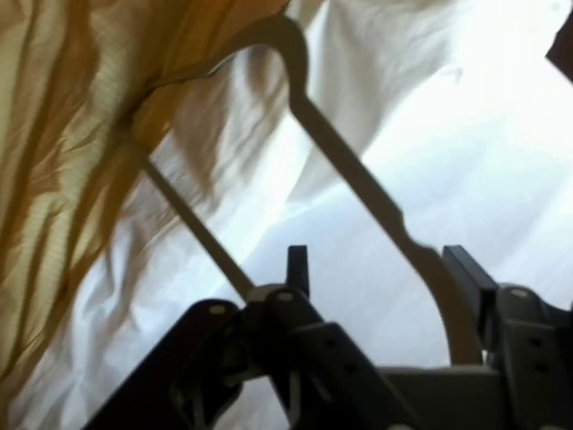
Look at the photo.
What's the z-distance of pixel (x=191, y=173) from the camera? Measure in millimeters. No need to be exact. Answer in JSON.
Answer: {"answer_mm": 361}
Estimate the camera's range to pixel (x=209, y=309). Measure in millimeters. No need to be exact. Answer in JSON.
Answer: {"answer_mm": 116}
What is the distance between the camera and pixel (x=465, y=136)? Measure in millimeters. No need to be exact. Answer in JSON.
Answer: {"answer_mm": 323}
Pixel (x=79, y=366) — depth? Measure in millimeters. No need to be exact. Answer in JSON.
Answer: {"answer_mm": 503}
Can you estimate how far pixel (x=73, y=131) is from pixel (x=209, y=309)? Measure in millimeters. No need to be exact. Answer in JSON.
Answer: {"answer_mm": 407}
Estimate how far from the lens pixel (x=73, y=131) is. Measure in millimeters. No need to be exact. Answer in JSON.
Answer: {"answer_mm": 454}
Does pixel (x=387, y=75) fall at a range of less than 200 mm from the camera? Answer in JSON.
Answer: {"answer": false}
